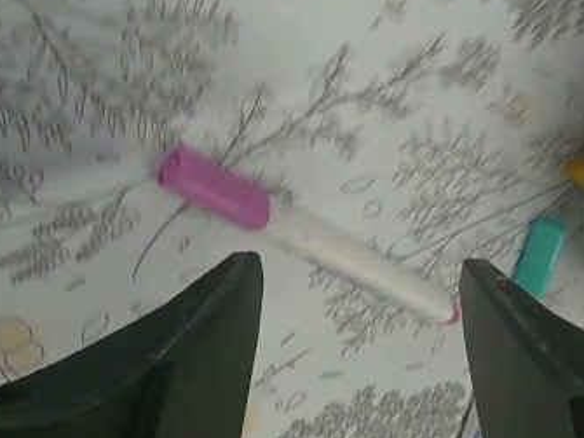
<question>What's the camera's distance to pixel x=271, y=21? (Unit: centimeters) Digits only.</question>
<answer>17.9</answer>
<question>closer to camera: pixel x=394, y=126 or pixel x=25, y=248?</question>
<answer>pixel x=25, y=248</answer>
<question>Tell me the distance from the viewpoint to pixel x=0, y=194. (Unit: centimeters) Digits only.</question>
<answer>17.1</answer>
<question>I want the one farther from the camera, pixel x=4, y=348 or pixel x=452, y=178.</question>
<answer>pixel x=452, y=178</answer>
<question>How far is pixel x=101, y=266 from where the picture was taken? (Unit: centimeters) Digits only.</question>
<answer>19.0</answer>
